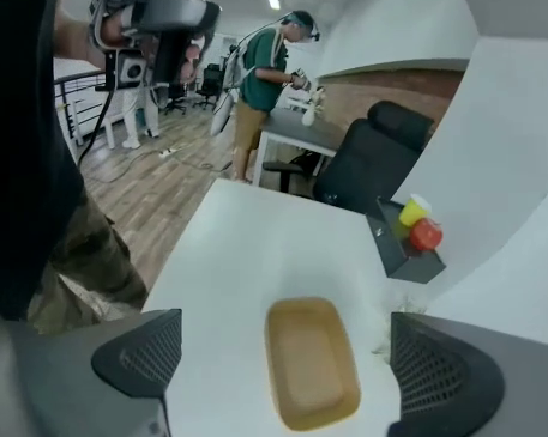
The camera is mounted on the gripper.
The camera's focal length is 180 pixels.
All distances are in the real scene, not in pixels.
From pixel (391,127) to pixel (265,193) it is 69.5 cm.
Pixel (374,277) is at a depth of 35.8 cm.
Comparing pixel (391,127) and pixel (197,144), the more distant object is pixel (197,144).
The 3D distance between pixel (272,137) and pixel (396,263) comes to 103.9 cm.
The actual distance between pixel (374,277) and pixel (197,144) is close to 277.1 cm.
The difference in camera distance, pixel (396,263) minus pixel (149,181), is -126.5 cm.
